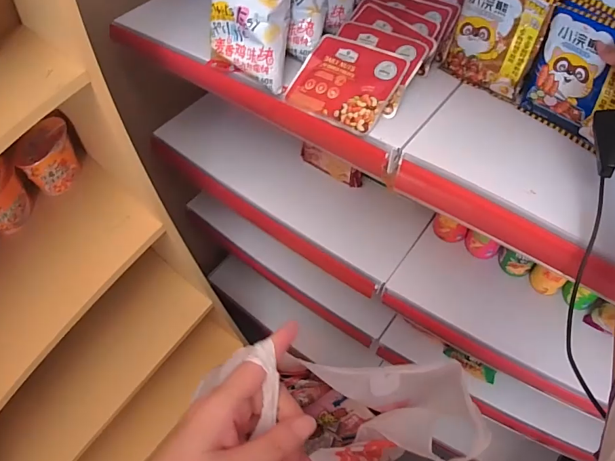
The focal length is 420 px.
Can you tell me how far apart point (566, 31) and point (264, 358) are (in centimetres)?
49.5

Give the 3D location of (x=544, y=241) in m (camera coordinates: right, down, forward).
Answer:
(0.240, 0.017, 0.376)

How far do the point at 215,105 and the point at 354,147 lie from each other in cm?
57.6

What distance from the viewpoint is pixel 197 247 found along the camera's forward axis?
139.2 cm

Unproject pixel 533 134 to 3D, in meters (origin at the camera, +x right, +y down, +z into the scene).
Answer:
(0.281, -0.116, 0.455)

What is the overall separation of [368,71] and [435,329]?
417 millimetres

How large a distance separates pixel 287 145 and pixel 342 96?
1.343 feet

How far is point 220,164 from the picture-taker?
2.979ft

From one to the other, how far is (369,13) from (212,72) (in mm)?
247

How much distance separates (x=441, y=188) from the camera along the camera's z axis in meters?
0.428

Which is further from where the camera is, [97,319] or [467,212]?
[97,319]

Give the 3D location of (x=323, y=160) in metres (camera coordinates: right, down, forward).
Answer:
(0.032, -0.140, 0.828)

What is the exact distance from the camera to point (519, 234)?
1.285 ft

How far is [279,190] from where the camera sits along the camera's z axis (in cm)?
86.3

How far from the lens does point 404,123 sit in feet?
1.556

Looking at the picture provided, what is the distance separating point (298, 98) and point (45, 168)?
510 mm

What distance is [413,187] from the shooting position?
1.459 feet

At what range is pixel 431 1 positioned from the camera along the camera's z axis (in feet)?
1.696

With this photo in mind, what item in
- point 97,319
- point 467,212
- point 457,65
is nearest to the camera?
point 467,212

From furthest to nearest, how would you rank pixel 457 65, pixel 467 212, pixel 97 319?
1. pixel 97 319
2. pixel 457 65
3. pixel 467 212

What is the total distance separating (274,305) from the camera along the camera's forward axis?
53.55 inches
